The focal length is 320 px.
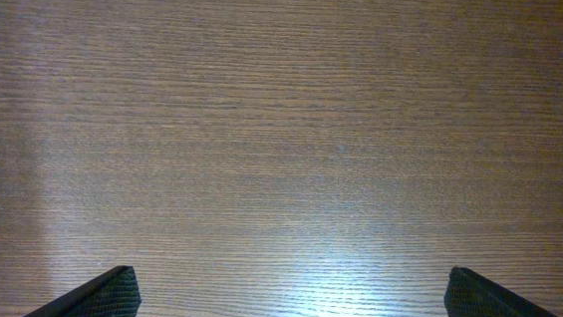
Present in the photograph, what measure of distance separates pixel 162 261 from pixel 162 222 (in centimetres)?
3.2

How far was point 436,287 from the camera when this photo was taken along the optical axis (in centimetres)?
26.5

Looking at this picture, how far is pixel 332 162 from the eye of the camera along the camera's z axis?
0.25 m

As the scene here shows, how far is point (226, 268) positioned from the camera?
25.6 cm

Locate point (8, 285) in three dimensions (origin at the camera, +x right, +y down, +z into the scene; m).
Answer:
(-0.211, 0.098, 0.251)

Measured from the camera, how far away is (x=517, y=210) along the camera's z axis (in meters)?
0.26

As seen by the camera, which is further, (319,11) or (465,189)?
(465,189)

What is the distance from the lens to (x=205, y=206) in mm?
249

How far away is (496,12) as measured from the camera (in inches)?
9.45

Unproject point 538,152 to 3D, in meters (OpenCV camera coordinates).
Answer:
(0.208, -0.005, 0.254)

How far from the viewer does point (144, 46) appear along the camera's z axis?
233 mm

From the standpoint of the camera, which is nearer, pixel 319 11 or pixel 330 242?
pixel 319 11

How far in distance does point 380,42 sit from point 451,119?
0.269ft

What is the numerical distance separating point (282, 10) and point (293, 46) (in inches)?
1.03

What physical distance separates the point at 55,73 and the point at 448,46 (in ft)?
0.95

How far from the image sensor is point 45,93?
0.23 metres

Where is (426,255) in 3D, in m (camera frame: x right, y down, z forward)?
(0.120, 0.080, 0.261)

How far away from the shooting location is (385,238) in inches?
10.16

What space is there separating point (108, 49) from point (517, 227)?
34.9 centimetres

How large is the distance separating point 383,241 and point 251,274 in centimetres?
10.9
